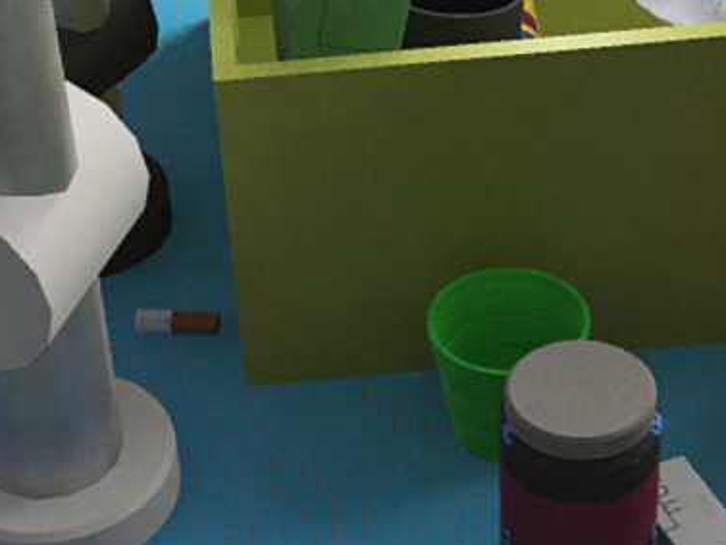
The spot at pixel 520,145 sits 128cm from the camera.
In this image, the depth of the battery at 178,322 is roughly 141cm.
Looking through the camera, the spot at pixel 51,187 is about 115cm away.
